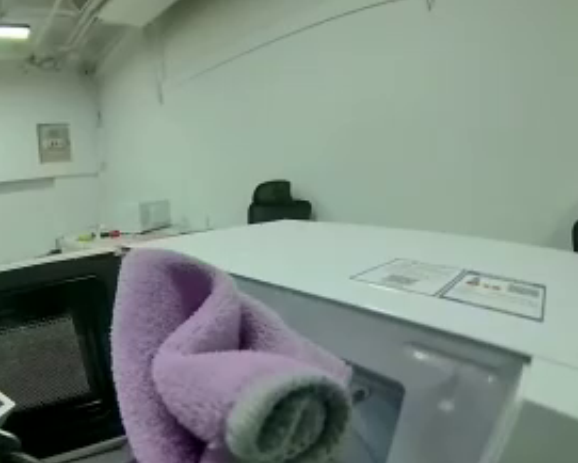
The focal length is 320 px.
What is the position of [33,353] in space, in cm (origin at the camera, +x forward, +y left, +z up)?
(26.0, 27.3, -12.3)

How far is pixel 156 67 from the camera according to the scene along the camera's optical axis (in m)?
3.201

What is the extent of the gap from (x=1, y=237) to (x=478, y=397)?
4910mm

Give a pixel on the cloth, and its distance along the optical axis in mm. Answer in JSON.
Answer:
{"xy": [197, 393], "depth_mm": 69}

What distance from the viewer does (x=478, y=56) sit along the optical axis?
1543 millimetres

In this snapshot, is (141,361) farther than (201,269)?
No

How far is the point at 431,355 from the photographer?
4.68 inches

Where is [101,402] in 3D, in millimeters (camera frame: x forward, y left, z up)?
(308, 222, -202)

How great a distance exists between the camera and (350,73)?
1.977 metres

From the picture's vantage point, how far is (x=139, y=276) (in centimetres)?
10.8

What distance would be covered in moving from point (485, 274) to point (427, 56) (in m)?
1.912

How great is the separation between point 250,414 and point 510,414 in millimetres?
96

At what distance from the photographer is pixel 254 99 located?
244.9cm

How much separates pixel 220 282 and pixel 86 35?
4.536 metres

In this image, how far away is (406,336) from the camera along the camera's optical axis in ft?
0.411

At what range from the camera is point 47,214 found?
3.762 m

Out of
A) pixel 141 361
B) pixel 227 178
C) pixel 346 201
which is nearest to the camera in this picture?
pixel 141 361

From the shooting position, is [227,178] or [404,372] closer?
[404,372]
